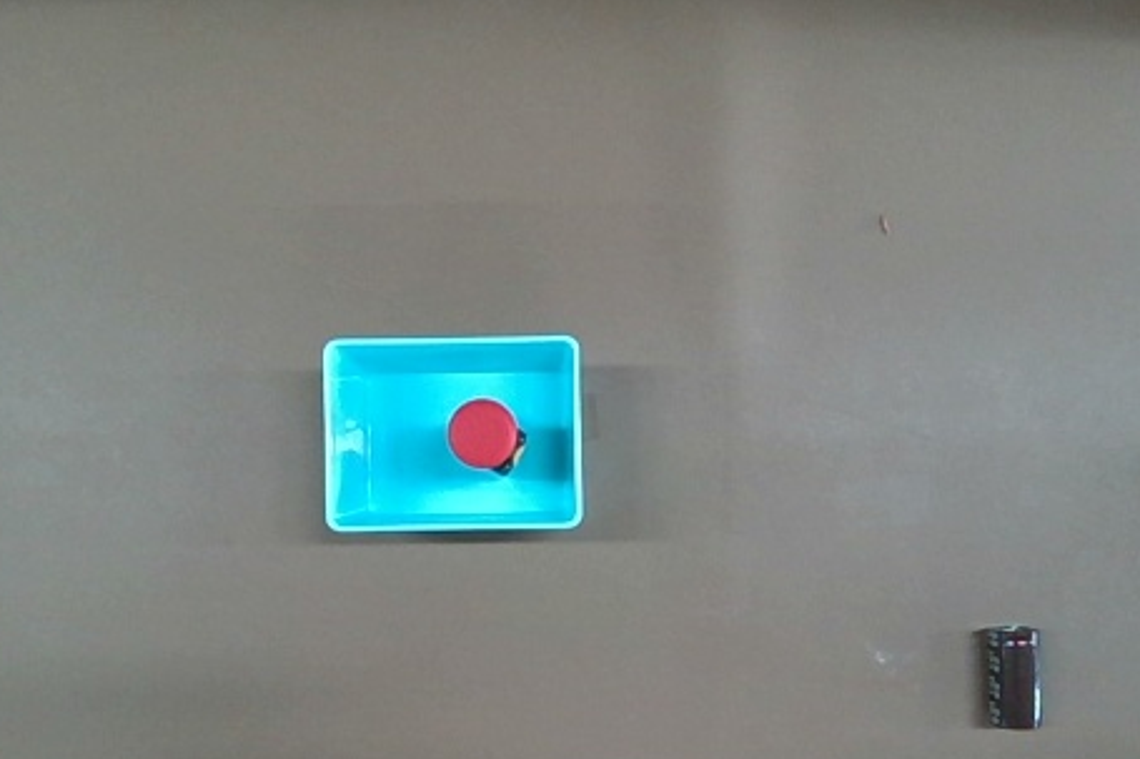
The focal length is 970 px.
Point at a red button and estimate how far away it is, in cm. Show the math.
Location: (482, 434)
Edges: (459, 410), (508, 459)
Size in pixels = sqrt((508 - 459)**2 + (459 - 410)**2) = 69 px
Actual size ~ 3.9 cm
Distance from the camera = focal length * actual size / size in pixels = 970 * 3.9 / 69 = 54.8 cm
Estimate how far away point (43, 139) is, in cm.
61.1
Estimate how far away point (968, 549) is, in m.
0.619
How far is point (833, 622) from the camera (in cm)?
62.0
